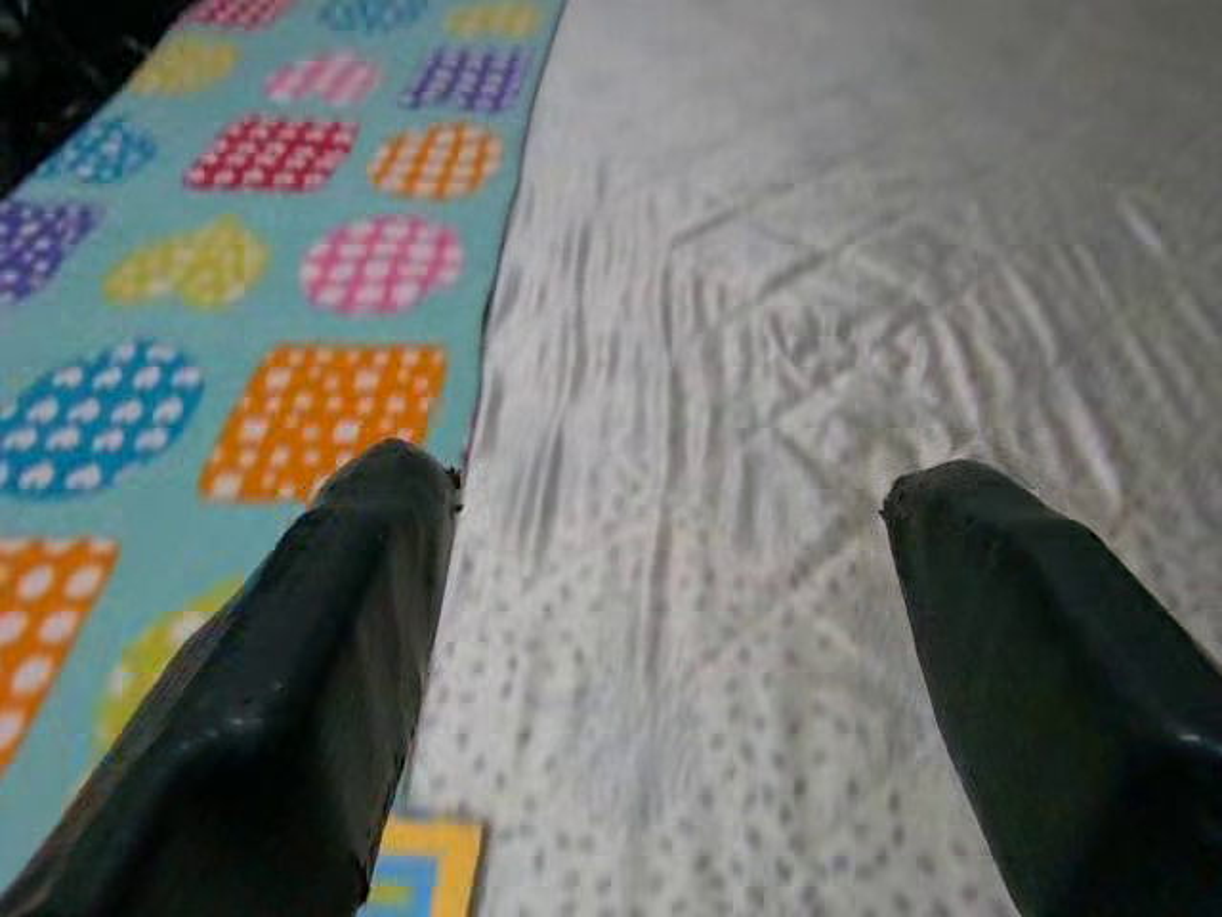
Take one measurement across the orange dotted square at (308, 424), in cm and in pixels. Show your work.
Real size ≈ 12.8 cm
Opposite edges: (226, 424), (426, 424)
Apparent size = 426 − 226 = 200 px
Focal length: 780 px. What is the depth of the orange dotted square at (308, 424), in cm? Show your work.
Depth = focal length × real size / apparent size = 780 × 12.8 / 200 = 49.9 cm
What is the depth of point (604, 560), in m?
0.431
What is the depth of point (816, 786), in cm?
35.2
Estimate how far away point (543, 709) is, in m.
0.376
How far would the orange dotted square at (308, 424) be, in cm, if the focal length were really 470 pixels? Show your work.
Depth = focal length × real size / apparent size = 470 × 12.8 / 200 = 30.1 cm
